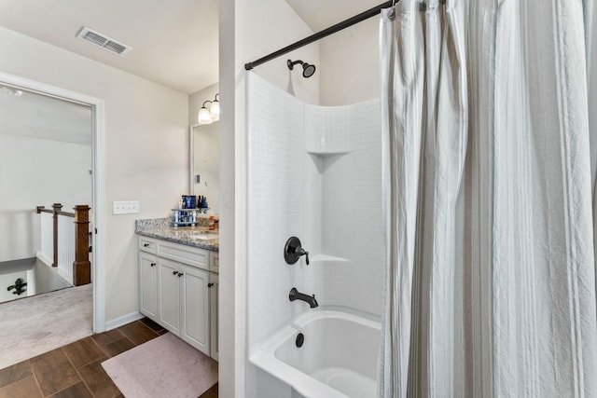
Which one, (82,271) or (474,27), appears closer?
(474,27)

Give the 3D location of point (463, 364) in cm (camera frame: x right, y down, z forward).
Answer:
(47, 47, 70)

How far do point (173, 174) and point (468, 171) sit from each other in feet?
9.13

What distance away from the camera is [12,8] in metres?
1.56

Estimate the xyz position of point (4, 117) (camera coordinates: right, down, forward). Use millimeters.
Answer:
(-3986, -1099, 3314)

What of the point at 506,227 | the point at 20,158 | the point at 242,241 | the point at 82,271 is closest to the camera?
the point at 506,227

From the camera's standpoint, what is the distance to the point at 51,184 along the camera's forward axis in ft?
15.2

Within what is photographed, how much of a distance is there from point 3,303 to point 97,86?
2634 mm

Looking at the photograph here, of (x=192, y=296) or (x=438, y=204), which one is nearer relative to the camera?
(x=438, y=204)

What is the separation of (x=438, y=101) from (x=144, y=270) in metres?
2.70

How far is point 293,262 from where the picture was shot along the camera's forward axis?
5.21ft

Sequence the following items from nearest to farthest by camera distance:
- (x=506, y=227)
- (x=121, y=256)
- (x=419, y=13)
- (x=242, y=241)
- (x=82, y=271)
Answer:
(x=506, y=227) < (x=419, y=13) < (x=242, y=241) < (x=121, y=256) < (x=82, y=271)

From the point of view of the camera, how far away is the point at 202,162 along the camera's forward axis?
276 cm

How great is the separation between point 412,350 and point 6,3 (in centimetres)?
285

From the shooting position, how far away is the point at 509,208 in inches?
24.2

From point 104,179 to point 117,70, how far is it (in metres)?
1.04

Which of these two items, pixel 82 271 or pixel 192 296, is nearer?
pixel 192 296

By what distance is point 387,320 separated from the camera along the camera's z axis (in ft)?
2.52

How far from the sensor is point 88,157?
200 inches

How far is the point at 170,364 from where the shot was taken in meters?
1.79

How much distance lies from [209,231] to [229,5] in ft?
5.90

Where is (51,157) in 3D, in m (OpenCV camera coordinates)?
(-4.64, -0.77, 4.61)

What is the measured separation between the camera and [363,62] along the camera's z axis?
180 centimetres
